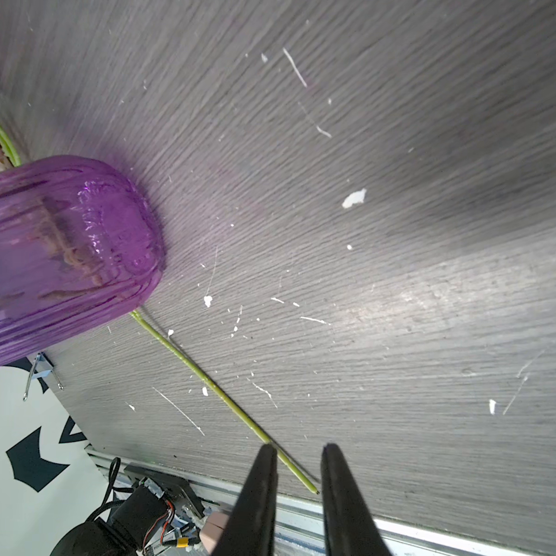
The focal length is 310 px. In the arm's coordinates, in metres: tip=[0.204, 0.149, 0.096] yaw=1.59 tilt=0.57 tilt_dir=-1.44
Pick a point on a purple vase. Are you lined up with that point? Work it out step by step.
Purple vase: at (26, 255)
Going straight down, the gripper lands at: (390, 311)
Gap right in the picture: about -0.185 m
Gap up in the picture: about 0.016 m
Picture right, in the arm's axes = (cos(yaw), sin(yaw)) = (cos(1.59), sin(1.59)) = (-0.019, 1.000)
Picture up, in the arm's axes = (-sin(yaw), cos(yaw)) = (-1.000, -0.019)
Move = gap right * picture right + gap up * picture up = -0.185 * (-0.019, 1.000) + 0.016 * (-1.000, -0.019) = (-0.012, -0.185) m
Goal = tip + move = (0.204, 0.149) + (-0.012, -0.185) = (0.192, -0.036) m
Distance to move = sqrt((-0.012)^2 + (-0.185)^2) = 0.185 m
Lined up (within 0.02 m)? 0.185 >= 0.02, so no
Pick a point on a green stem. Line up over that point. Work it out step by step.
Green stem: at (159, 337)
Going straight down, the gripper lands at: (390, 311)
Gap right in the picture: about -0.198 m
Gap up in the picture: about -0.092 m
Picture right, in the arm's axes = (cos(yaw), sin(yaw)) = (cos(1.59), sin(1.59)) = (-0.019, 1.000)
Picture up, in the arm's axes = (-sin(yaw), cos(yaw)) = (-1.000, -0.019)
Move = gap right * picture right + gap up * picture up = -0.198 * (-0.019, 1.000) + (-0.092) * (-1.000, -0.019) = (0.096, -0.196) m
Goal = tip + move = (0.204, 0.149) + (0.096, -0.196) = (0.300, -0.047) m
Distance to move = sqrt(0.096^2 + (-0.196)^2) = 0.218 m
Lined up before moving (within 0.02 m)? 0.218 >= 0.02, so no
